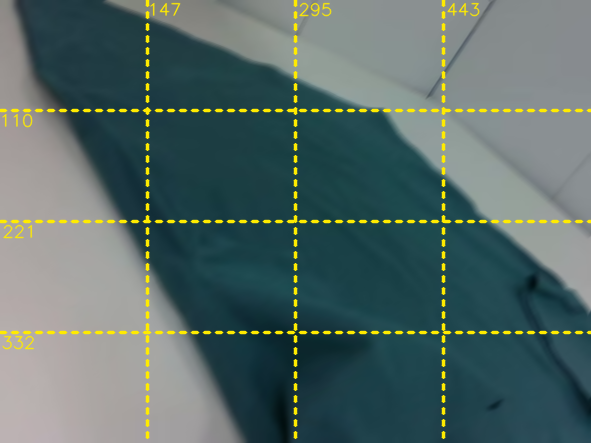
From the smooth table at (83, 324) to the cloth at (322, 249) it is 20.2 cm.
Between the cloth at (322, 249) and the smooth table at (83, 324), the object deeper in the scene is the cloth.
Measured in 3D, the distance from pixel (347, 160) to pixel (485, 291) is 20.4 cm.
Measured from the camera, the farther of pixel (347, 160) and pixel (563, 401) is pixel (347, 160).
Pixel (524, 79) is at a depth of 111.2 cm.
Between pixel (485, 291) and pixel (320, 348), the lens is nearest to pixel (320, 348).
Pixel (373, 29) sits 111.7 cm from the camera.
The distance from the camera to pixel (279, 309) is 28.9 cm.
